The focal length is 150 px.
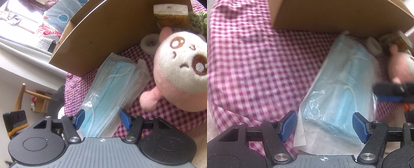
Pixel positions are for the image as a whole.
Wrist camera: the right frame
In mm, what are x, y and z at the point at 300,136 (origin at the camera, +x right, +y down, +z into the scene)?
(-10, 53, 139)

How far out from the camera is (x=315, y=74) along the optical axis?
0.664ft

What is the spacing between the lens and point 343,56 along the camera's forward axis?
221mm

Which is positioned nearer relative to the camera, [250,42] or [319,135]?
[319,135]

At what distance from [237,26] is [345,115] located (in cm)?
18.8

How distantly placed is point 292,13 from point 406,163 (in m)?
0.200

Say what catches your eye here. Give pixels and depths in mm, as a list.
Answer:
- cardboard box (334, 1): 177 mm
- pink checked cloth (250, 61): 167 mm

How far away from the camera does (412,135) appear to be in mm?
73

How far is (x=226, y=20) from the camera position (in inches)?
6.76

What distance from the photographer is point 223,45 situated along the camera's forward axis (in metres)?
0.152

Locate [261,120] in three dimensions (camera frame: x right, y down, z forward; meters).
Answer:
(-0.052, 0.038, 0.144)

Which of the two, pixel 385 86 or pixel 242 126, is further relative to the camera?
pixel 385 86

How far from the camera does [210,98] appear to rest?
13.1 centimetres

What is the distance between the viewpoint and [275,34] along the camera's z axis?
20.0 centimetres

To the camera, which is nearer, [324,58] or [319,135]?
[319,135]

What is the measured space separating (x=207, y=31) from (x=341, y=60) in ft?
2.488

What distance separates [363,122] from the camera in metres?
0.100

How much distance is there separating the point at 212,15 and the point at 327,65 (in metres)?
0.189
